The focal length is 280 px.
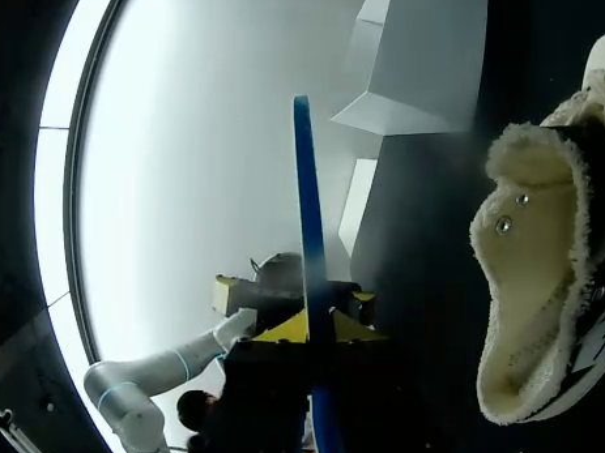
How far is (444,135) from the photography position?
339 millimetres

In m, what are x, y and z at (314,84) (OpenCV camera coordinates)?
(0.054, -0.770, 1.350)

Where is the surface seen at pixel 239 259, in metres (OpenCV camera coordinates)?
(-0.372, 0.194, 1.596)

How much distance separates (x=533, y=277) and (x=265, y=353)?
0.487ft

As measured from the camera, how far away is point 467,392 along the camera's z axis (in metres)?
0.191

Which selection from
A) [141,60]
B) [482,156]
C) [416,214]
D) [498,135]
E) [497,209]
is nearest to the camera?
[497,209]

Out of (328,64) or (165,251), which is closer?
(328,64)

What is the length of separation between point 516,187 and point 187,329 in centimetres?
199.4

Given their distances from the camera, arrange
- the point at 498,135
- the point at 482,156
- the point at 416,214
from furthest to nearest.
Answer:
the point at 416,214 → the point at 482,156 → the point at 498,135

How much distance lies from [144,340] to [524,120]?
7.673ft

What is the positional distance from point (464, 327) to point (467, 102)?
259 millimetres

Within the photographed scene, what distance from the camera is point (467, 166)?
0.278 meters

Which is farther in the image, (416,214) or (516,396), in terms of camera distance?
(416,214)

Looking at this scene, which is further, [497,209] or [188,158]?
[188,158]

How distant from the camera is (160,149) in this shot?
1431mm

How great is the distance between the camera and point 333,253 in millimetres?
1603

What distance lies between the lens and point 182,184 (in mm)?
1486

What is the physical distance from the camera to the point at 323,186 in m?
1.505

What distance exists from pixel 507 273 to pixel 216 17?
70.24 inches

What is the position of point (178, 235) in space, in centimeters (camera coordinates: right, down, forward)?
(-75.7, 6.0, 155.8)

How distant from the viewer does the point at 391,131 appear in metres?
0.506

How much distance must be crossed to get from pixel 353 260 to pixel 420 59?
536mm

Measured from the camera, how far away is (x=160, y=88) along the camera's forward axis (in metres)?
1.335
